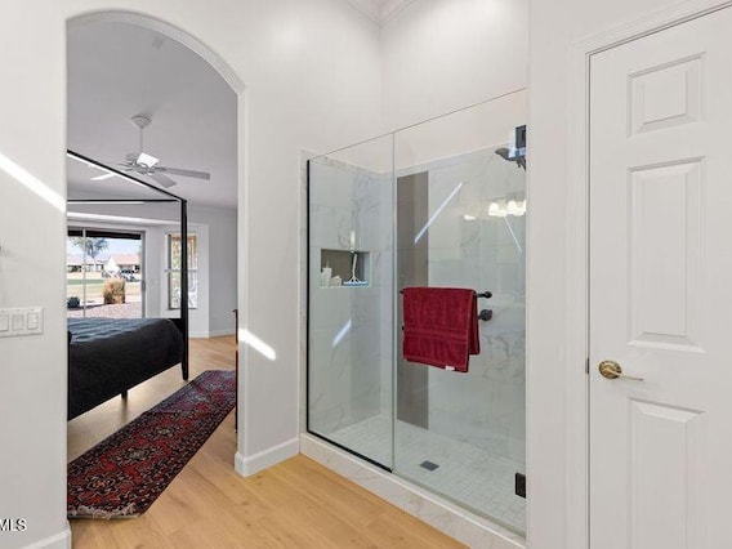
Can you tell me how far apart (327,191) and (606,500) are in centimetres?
236

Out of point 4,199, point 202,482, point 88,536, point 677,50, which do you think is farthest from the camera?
point 202,482

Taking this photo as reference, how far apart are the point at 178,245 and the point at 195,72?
5.29m

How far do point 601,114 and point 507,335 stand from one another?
1.50 meters

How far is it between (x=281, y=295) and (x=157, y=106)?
7.71 feet

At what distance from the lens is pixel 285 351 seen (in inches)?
106

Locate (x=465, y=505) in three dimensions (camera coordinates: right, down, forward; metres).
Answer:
(0.50, 1.16, 1.98)

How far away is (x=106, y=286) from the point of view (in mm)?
7020

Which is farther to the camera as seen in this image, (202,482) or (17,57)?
(202,482)

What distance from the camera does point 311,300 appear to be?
2868 millimetres

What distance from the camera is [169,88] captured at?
10.6ft

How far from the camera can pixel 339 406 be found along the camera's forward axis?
117 inches

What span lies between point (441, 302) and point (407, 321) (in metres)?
0.26

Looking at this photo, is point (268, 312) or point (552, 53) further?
point (268, 312)

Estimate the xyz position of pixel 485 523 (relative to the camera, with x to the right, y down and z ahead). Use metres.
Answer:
(0.56, 1.17, 1.86)

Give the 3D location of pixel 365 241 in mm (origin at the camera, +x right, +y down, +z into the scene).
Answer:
(-11, -263, 3136)

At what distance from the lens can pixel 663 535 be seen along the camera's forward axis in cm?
135

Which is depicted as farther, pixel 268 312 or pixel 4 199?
pixel 268 312

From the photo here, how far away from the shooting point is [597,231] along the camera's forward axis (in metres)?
1.46

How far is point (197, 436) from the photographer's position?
3.01m

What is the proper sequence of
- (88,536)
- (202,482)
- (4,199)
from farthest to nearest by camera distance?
(202,482) → (88,536) → (4,199)

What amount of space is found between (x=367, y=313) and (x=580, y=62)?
2.17 metres

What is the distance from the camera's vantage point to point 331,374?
2.98 m
